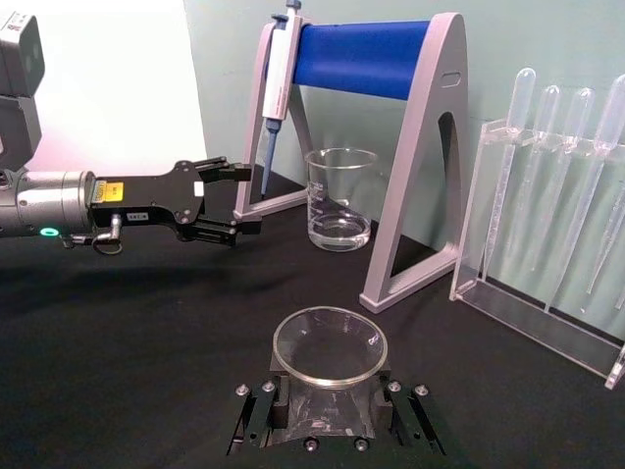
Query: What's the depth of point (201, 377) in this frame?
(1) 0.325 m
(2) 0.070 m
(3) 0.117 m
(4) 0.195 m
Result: 1
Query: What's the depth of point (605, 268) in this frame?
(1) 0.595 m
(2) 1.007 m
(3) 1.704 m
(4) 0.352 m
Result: 4
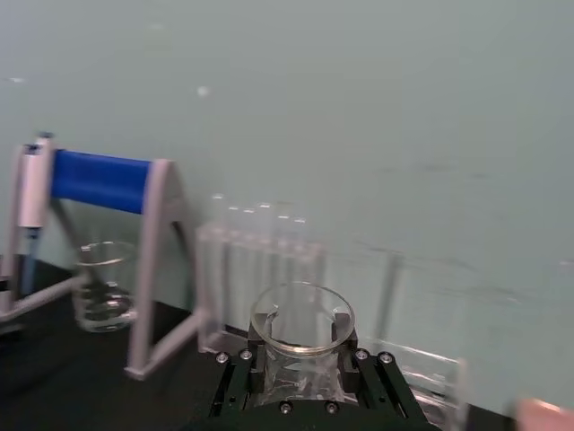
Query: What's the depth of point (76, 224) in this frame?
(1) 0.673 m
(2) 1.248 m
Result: 1
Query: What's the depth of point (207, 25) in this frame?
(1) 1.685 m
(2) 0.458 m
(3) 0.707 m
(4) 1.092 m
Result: 2
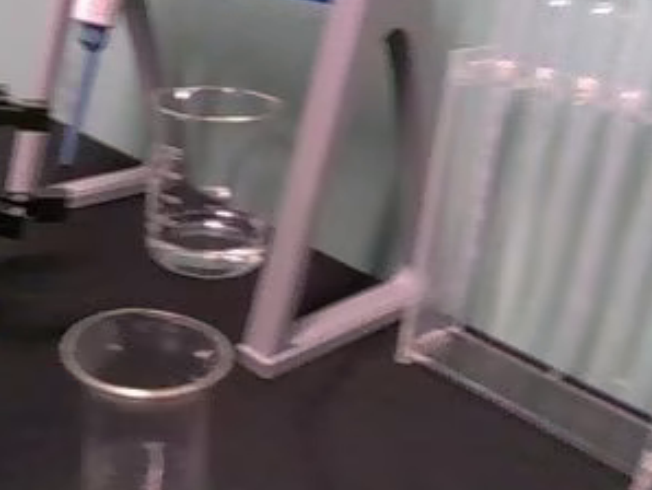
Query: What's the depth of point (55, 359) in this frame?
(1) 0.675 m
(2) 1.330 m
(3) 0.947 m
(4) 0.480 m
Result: 4
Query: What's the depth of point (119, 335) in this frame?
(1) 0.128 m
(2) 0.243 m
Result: 2
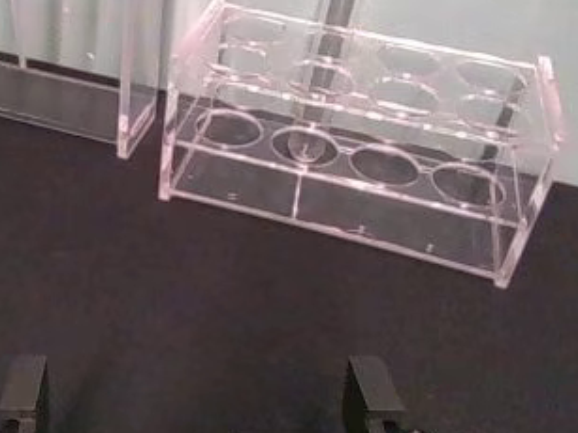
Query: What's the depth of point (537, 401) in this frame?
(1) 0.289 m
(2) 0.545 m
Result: 1
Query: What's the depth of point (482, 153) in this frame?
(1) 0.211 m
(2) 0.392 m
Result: 2
